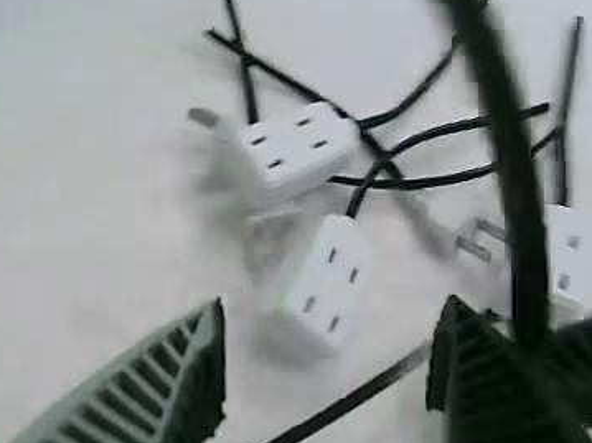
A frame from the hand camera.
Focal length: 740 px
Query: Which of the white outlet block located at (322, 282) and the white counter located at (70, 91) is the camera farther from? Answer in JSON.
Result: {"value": "white counter"}
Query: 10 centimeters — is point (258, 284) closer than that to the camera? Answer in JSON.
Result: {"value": false}
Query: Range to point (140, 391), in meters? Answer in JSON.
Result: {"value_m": 0.103}
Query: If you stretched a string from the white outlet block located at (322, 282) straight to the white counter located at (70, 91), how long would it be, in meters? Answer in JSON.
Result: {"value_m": 0.171}
